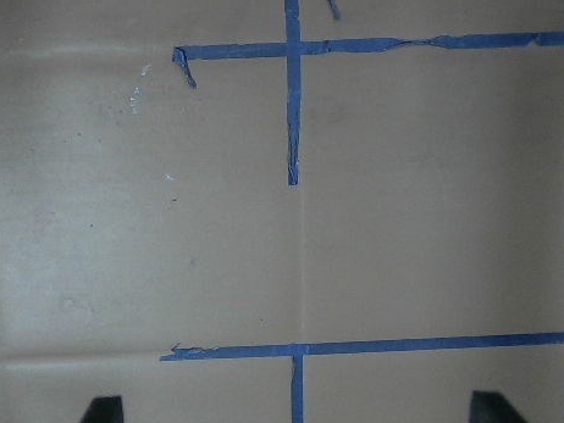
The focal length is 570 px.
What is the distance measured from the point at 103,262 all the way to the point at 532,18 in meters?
0.375

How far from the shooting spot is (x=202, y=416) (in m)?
0.485

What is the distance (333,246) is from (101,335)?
203mm

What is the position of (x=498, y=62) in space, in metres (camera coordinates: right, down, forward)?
(0.162, -0.111, 0.431)

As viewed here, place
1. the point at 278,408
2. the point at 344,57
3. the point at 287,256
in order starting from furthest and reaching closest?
1. the point at 278,408
2. the point at 287,256
3. the point at 344,57

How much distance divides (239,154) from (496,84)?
0.657 ft

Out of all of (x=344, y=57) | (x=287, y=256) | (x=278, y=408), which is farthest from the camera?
(x=278, y=408)

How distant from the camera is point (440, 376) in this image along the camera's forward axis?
49.2cm

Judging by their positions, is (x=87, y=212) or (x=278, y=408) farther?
(x=278, y=408)

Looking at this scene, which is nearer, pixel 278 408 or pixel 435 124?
pixel 435 124

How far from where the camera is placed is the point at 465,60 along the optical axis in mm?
429

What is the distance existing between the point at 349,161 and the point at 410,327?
0.492ft

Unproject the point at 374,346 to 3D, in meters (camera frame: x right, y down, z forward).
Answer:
(0.077, 0.113, 0.481)

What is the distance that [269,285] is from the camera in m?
0.461

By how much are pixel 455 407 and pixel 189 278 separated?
25.6 cm

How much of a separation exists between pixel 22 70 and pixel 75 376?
0.251 metres

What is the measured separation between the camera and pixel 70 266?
0.446 metres

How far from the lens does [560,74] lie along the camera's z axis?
17.21 inches

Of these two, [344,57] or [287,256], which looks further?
[287,256]

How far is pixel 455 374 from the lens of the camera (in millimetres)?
492

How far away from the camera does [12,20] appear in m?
0.399

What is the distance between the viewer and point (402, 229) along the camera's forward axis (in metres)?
0.458

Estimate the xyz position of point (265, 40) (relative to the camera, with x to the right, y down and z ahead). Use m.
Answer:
(-0.012, -0.126, 0.415)
